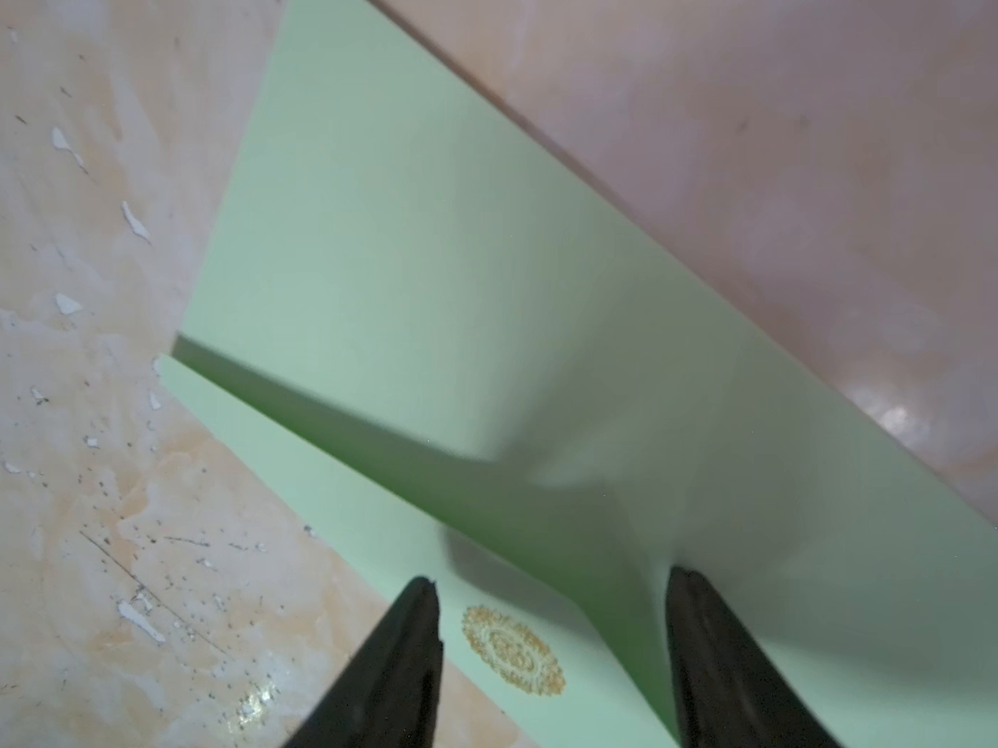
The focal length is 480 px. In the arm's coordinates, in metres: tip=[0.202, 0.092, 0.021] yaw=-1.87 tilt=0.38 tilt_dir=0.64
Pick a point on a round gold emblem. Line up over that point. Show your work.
Round gold emblem: pixel (515, 649)
Where the gripper would land: (575, 555)
Offset right in the image: about -0.014 m
Offset up in the image: about -0.028 m
Image right, in the arm's axes = (cos(yaw), sin(yaw)) = (cos(-1.87), sin(-1.87)) = (-0.295, -0.956)
Image up, in the arm's axes = (-sin(yaw), cos(yaw)) = (0.956, -0.295)
Move = offset right * image right + offset up * image up = -0.014 * (-0.295, -0.956) + (-0.028) * (0.956, -0.295) = (-0.023, 0.022) m
New position = tip + move = (0.202, 0.092) + (-0.023, 0.022) = (0.179, 0.114) m
Length of the move = sqrt((-0.023)^2 + 0.022^2) = 0.032 m
Lined up already (within 0.02 m)? 0.032 >= 0.02, so no
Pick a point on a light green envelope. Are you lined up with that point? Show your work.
Light green envelope: pixel (479, 288)
Where the gripper would land: (575, 555)
Offset right in the image: about -0.021 m
Offset up in the image: about 0.055 m
Image right, in the arm's axes = (cos(yaw), sin(yaw)) = (cos(-1.87), sin(-1.87)) = (-0.295, -0.956)
Image up, in the arm's axes = (-sin(yaw), cos(yaw)) = (0.956, -0.295)
Move = offset right * image right + offset up * image up = -0.021 * (-0.295, -0.956) + 0.055 * (0.956, -0.295) = (0.059, 0.004) m
New position = tip + move = (0.202, 0.092) + (0.059, 0.004) = (0.261, 0.096) m
Length of the move = sqrt(0.059^2 + 0.004^2) = 0.059 m
Lined up (within 0.02 m)? 0.059 >= 0.02, so no
